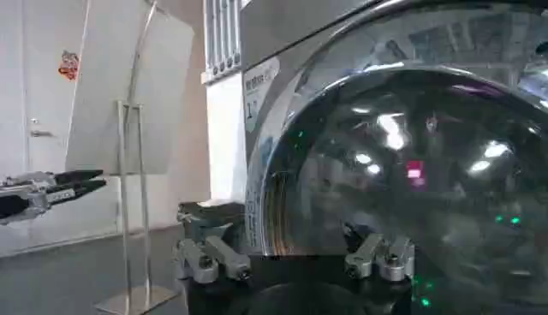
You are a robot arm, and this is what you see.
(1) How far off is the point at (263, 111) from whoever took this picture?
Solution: approx. 55.6 cm
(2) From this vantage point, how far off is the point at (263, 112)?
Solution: approx. 55.6 cm
